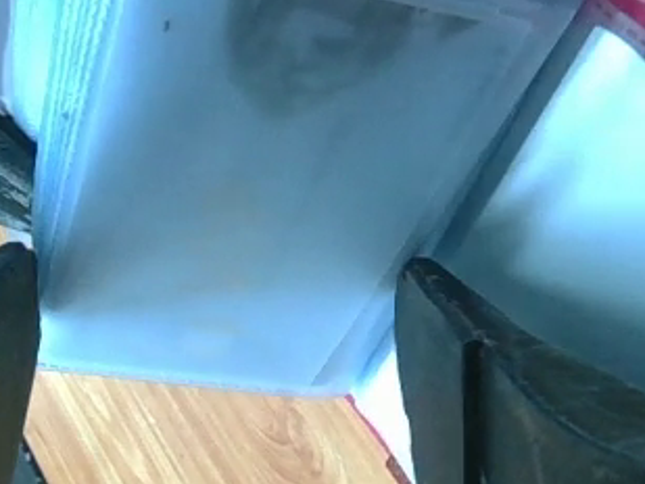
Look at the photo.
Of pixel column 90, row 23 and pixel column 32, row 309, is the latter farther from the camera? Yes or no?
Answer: yes
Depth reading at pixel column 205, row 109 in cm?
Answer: 11.8
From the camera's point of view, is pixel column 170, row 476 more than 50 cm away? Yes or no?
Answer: no
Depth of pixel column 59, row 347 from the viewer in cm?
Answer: 14.6
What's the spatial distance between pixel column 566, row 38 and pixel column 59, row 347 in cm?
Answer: 9.1
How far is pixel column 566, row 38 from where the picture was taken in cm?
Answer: 12.0
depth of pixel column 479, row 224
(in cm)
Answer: 14.0
